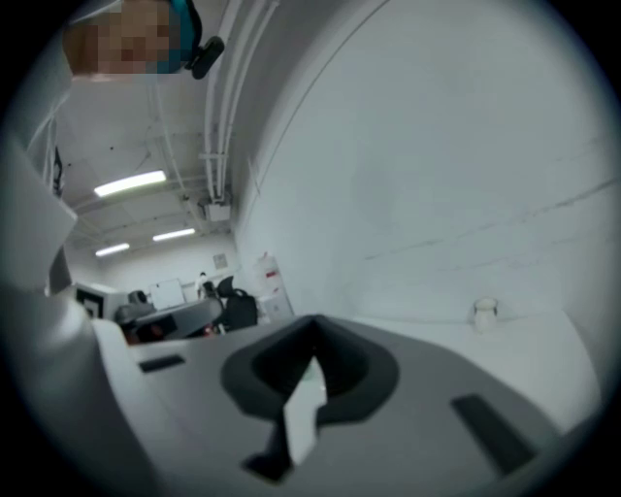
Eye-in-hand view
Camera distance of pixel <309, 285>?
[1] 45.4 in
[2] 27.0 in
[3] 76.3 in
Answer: 1
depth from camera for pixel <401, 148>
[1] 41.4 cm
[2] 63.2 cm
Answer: 1
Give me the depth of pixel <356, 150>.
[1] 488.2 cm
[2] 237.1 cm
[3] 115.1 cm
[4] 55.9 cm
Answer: 4
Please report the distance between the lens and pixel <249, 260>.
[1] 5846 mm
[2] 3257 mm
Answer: 2
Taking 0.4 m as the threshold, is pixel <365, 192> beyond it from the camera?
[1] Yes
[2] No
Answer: 1
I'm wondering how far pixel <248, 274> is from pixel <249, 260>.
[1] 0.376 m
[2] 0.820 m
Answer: 2
